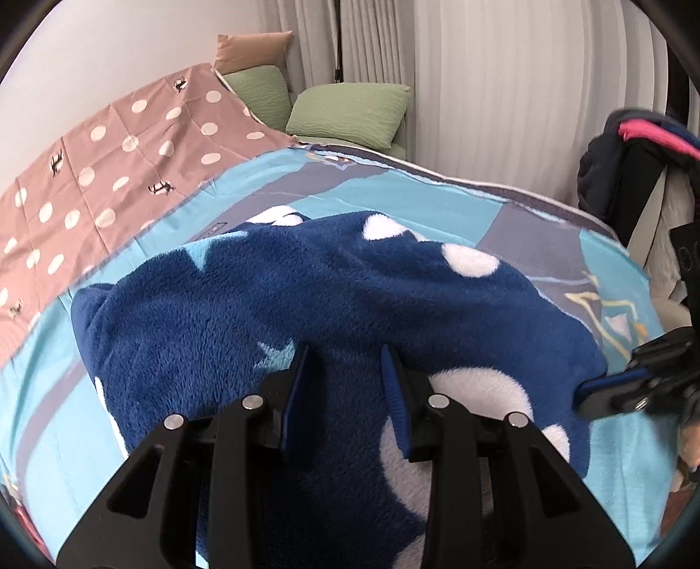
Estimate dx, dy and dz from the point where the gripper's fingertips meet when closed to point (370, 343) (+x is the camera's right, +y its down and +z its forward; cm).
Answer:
(1.0, -1.0, -1.9)

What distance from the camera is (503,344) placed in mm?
101

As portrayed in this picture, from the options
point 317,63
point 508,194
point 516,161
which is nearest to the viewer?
point 508,194

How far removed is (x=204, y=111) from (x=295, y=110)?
41.7 centimetres

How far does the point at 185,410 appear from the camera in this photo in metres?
0.086

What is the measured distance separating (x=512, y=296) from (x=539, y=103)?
103.2cm

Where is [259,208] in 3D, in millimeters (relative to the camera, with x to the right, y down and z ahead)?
(-134, -116, 388)

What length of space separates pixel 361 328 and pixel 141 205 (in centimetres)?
76.1

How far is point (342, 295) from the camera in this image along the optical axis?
0.124 metres

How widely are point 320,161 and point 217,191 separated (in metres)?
0.272

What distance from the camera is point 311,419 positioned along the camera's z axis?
0.296ft

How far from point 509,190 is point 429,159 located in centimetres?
62.4

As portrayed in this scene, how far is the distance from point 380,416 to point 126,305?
137 mm

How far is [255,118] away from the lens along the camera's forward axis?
886 mm

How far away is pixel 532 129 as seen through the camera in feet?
2.299

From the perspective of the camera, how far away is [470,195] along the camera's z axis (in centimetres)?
45.4

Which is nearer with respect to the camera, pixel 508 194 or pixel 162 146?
pixel 508 194

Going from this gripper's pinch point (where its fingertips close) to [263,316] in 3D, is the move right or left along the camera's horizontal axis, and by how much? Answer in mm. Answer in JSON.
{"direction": "left", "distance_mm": 37}

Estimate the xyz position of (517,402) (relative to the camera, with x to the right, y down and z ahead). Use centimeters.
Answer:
(6.8, 4.7, 8.4)

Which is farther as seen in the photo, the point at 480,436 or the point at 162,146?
the point at 162,146

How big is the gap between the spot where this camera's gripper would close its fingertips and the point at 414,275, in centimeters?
5.2

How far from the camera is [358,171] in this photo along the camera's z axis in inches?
19.85

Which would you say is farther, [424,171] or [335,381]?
[424,171]

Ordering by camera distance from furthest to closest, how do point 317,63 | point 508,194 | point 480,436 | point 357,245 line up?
point 317,63 → point 508,194 → point 357,245 → point 480,436

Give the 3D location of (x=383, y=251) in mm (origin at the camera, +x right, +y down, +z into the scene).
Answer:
(19, -18, 144)

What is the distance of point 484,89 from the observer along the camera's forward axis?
70.8 centimetres

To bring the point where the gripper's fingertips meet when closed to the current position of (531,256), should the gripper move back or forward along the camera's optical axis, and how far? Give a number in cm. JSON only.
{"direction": "forward", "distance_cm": 14.2}
